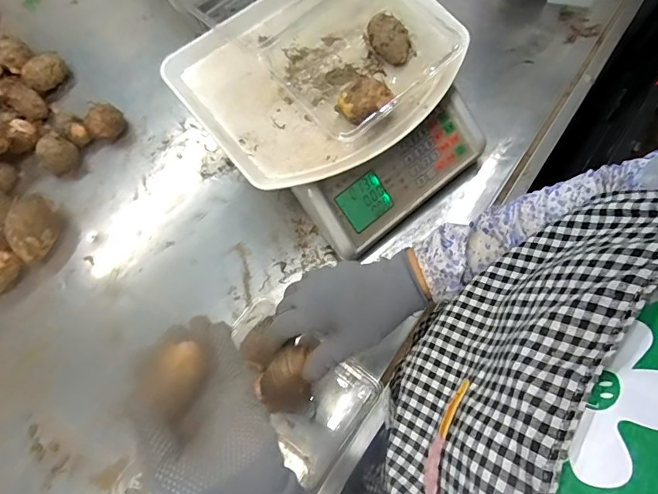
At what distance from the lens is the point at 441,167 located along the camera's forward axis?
544 mm

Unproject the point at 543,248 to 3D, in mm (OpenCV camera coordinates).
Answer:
(150, 1, 298)

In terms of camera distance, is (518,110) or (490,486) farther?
(518,110)

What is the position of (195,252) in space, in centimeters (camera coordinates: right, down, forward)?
(-16.5, 0.7, 56.5)

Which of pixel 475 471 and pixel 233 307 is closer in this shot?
pixel 475 471

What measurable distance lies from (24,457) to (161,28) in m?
0.59

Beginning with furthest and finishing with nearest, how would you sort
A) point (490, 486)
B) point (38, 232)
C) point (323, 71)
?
point (38, 232)
point (323, 71)
point (490, 486)

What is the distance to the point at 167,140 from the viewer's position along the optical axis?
62.3cm

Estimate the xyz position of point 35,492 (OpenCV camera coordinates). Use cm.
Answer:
(-31.4, 26.4, 50.4)

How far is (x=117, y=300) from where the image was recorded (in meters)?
0.55

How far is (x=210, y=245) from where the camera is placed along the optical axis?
1.858 feet

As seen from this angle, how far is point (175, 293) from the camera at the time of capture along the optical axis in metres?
0.55

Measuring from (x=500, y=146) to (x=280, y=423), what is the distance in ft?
1.46

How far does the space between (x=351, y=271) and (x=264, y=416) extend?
0.14 m

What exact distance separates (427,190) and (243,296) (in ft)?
0.86

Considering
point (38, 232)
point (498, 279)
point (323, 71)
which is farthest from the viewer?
point (38, 232)

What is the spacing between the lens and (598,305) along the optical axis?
0.711 feet

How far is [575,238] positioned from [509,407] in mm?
126

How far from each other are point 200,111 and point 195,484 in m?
0.36

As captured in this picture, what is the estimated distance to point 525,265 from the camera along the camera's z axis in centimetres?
30.6

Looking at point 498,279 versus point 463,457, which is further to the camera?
point 498,279

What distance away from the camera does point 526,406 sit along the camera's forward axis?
8.40 inches

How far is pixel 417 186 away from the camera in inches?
21.20
